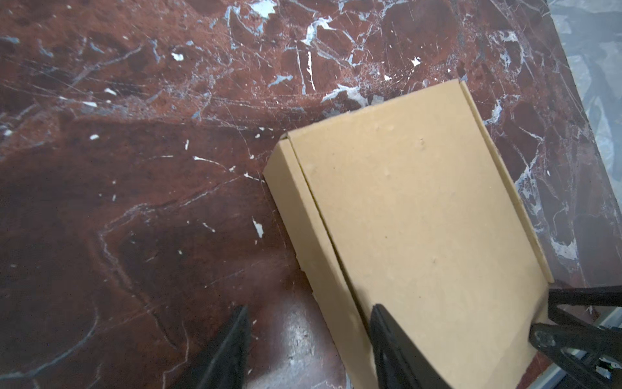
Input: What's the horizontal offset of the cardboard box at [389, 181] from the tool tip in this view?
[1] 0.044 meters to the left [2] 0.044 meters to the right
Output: [2]
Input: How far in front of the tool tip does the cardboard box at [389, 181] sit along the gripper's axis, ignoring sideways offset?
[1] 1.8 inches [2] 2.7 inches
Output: [1]
